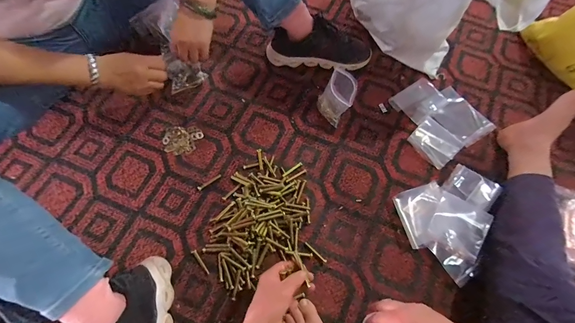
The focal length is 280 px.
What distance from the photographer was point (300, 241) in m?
0.56

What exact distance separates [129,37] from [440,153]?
76.9 centimetres

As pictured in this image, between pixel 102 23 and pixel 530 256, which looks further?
pixel 102 23

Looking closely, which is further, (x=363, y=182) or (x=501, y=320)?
(x=363, y=182)

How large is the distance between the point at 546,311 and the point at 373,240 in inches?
10.41

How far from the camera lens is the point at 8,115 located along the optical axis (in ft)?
1.67

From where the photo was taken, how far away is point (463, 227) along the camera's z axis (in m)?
0.54

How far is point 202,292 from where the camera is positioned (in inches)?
20.38

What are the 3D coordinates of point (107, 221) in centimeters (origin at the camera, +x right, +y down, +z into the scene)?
(-35.9, 12.0, 56.0)

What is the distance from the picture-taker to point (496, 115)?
2.341 ft

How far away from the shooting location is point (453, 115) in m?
0.68

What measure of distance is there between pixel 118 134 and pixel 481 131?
83.6cm

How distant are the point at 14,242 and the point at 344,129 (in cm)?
60.8

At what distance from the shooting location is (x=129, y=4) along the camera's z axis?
631mm

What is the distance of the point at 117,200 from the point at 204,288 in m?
0.26

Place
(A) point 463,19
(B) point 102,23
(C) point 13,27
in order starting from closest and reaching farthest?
1. (C) point 13,27
2. (B) point 102,23
3. (A) point 463,19

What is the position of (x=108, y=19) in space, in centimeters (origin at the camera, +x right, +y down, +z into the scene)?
(-39.4, -31.2, 61.8)

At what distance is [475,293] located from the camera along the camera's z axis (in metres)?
0.49

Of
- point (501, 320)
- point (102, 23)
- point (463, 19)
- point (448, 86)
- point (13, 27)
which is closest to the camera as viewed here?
point (501, 320)

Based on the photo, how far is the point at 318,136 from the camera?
25.59 inches

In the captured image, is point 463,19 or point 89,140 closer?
point 89,140

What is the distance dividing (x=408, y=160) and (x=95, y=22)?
74.9 cm

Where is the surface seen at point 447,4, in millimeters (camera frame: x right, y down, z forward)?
(342, -336, 600)
